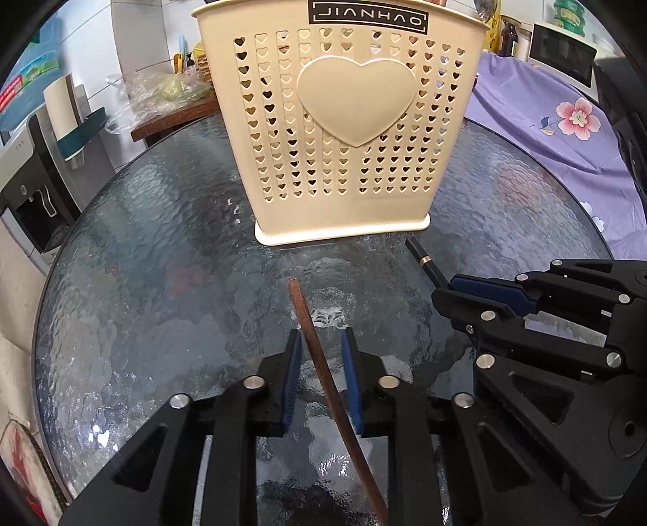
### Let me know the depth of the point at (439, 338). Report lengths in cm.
12.9 cm

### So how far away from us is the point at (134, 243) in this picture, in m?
0.185 m

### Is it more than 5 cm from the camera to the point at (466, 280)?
Yes

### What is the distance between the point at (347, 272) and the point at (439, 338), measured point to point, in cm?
7.1 cm

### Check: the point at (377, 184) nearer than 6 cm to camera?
No

